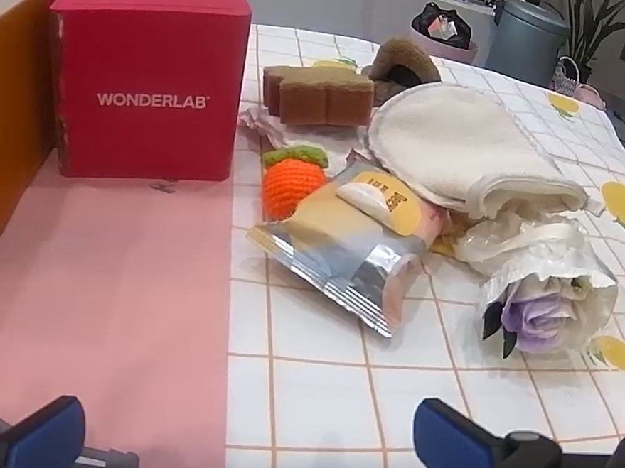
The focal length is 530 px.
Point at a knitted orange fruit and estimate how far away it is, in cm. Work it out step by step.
Position in the image: (292, 174)
Edge pixels: (262, 183), (324, 183)
Span in the image = 324 − 262 = 62 px
Real span ≈ 3.5 cm
Distance = focal length × real span / span in the image = 530 × 3.5 / 62 = 29.9 cm
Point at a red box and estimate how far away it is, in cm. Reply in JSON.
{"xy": [153, 45], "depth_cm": 27.7}
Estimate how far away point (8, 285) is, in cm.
25.5
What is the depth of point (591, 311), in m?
0.23
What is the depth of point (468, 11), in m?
1.53
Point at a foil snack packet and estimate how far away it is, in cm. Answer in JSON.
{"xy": [355, 238], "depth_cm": 26.2}
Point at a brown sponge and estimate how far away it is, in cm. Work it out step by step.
Position in the image: (296, 94)
Edge pixels: (264, 94), (373, 97)
Span in the image = √((373 − 264)² + (97 − 94)²) = 109 px
Real span ≈ 7.6 cm
Distance = focal length × real span / span in the image = 530 × 7.6 / 109 = 37.0 cm
